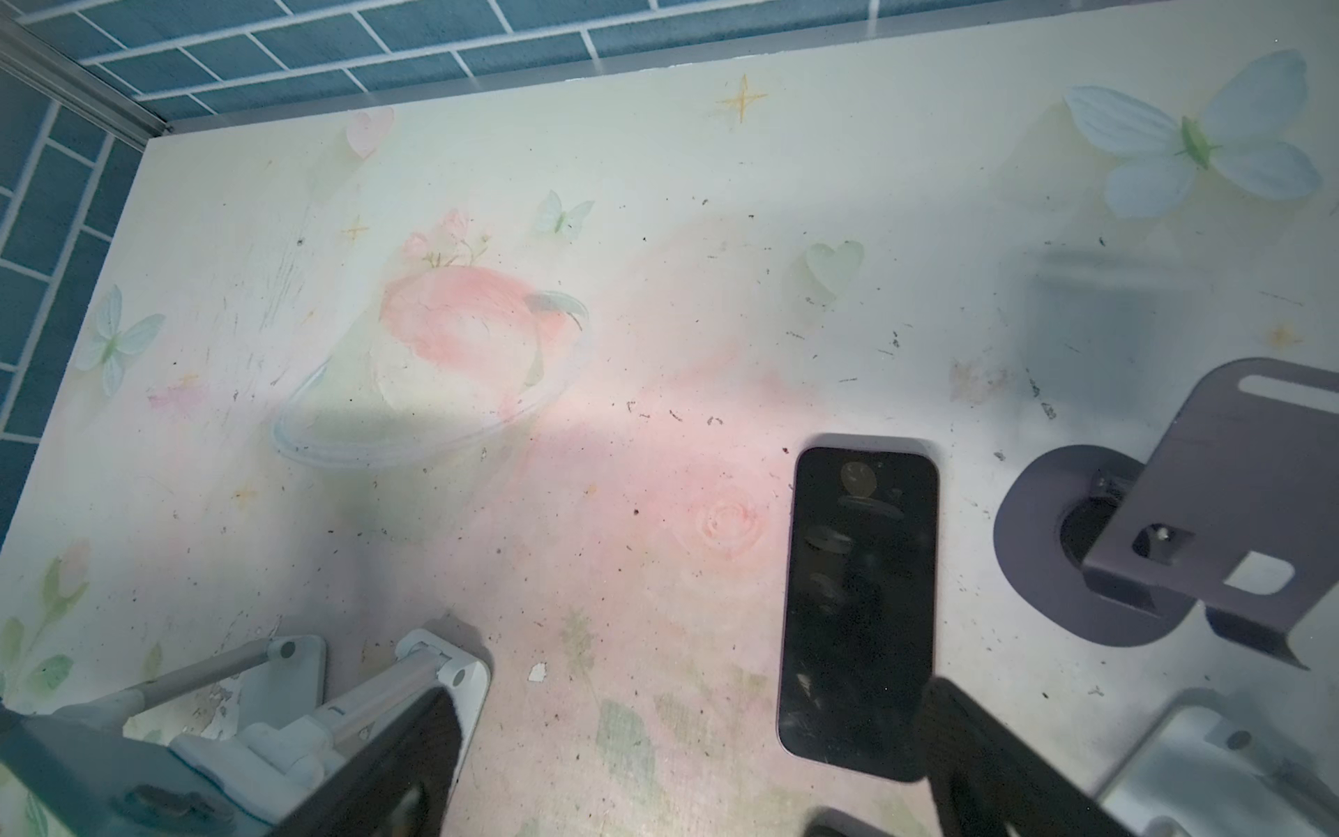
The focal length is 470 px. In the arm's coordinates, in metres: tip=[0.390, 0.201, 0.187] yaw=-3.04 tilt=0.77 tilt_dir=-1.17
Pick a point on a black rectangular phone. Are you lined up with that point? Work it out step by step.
Black rectangular phone: at (858, 643)
Spot straight below the gripper: (762, 622)
Offset right in the picture: about 0.047 m
Offset up in the picture: about -0.008 m
Picture right, in the arm's axes = (cos(yaw), sin(yaw)) = (cos(-3.04), sin(-3.04)) = (-0.995, -0.101)
Picture up, in the arm's axes = (-sin(yaw), cos(yaw)) = (0.101, -0.995)
Move = offset right * picture right + offset up * picture up = 0.047 * (-0.995, -0.101) + (-0.008) * (0.101, -0.995) = (-0.048, 0.003) m
Target = tip + move = (0.390, 0.201) + (-0.048, 0.003) = (0.342, 0.204) m
Length of the move = sqrt((-0.048)^2 + 0.003^2) = 0.048 m
Lined up (within 0.02 m)? 0.048 >= 0.02, so no
